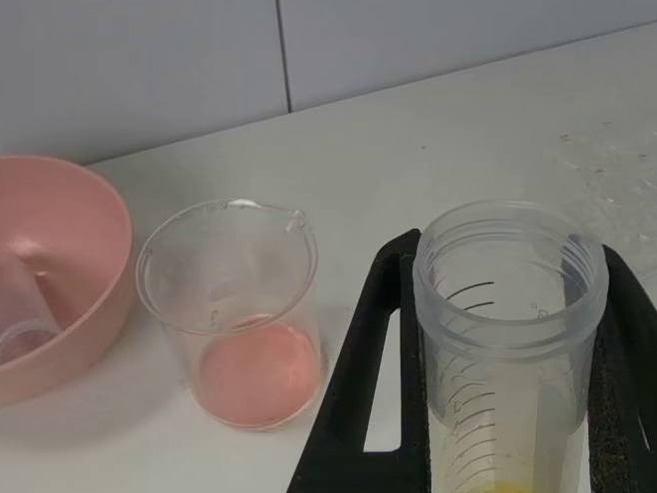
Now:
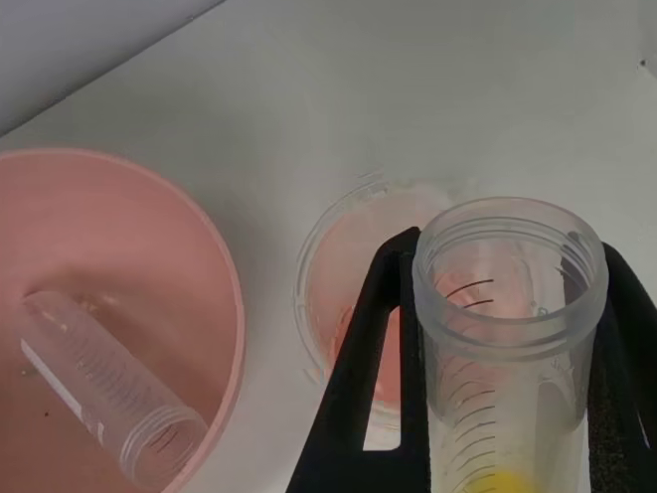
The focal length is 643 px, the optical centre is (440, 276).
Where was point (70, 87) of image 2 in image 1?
[99, 157]
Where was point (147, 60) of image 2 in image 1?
[158, 152]
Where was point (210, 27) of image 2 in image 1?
[210, 141]
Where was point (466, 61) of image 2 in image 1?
[382, 194]
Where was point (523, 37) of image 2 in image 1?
[430, 187]
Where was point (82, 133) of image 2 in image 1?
hidden
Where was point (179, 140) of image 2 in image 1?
[156, 202]
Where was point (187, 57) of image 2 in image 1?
[186, 155]
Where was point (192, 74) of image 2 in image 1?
[184, 165]
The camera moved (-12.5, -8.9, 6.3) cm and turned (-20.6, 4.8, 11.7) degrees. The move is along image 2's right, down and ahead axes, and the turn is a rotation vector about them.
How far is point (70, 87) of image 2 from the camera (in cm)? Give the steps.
In image 1: (99, 157)
Lens distortion: small
Corrected for the turn = (99, 157) rotated by (20.6, -4.8, -11.7) degrees = (-70, -27)
Disparity in x = -70 - 70 = -140 px
Pixels from centre = -70 - 440 = -510 px
Depth = (focal length * move right - pixels from centre * move ahead) / disparity = (643 * (-12.5) - (-510) * 6.3) / (-140) = (-8037.5 - (-3213)) / (-140) = -4824.5 / (-140) = 34.5 cm
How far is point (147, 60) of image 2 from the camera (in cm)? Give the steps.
In image 1: (158, 152)
Lens distortion: small
Corrected for the turn = (158, 152) rotated by (20.6, -4.8, -11.7) degrees = (-2, -47)
Disparity in x = -2 - 147 = -149 px
Pixels from centre = -2 - 440 = -442 px
Depth = (focal length * move right - pixels from centre * move ahead) / disparity = (643 * (-12.5) - (-442) * 6.3) / (-149) = (-8037.5 - (-2784.6)) / (-149) = -5252.9 / (-149) = 35.3 cm
